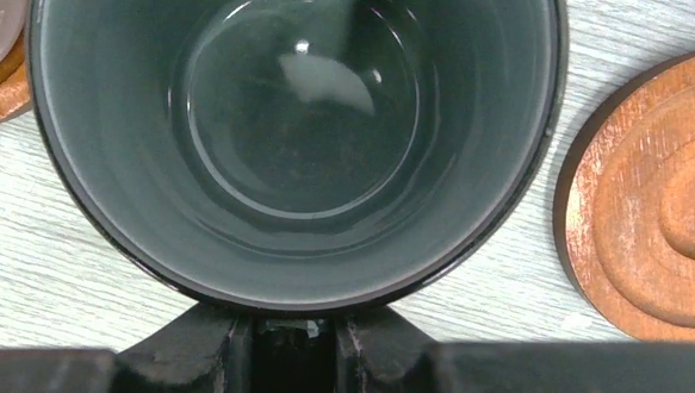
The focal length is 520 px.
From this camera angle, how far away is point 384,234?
0.12 m

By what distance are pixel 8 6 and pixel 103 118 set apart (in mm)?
85

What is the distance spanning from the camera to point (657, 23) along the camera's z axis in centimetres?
18.3

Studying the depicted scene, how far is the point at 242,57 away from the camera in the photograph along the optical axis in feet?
0.44

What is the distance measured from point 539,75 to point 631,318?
13.9cm

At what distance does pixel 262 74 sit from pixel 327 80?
0.056 ft

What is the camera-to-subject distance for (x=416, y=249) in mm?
105

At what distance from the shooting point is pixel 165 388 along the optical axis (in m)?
0.05

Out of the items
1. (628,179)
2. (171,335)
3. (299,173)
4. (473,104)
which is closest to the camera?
(171,335)

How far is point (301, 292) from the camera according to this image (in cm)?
10.3

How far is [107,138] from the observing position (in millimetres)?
103

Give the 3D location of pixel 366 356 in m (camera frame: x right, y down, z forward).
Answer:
(0.003, 0.024, 0.077)

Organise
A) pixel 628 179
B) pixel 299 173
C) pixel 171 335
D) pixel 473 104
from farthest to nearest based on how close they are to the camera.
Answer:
pixel 628 179 → pixel 299 173 → pixel 473 104 → pixel 171 335

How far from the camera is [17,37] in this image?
0.16 metres

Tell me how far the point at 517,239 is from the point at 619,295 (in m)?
0.04

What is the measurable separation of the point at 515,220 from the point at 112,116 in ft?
0.48

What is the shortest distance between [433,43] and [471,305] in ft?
0.38

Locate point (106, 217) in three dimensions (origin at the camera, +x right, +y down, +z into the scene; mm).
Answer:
(-46, 4, 94)

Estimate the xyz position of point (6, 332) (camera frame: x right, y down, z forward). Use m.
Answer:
(-0.141, 0.057, 0.201)

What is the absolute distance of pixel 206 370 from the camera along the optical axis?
6.7 centimetres

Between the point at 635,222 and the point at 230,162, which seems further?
the point at 635,222

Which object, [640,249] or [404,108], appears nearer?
[404,108]

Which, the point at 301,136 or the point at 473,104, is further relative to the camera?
the point at 301,136
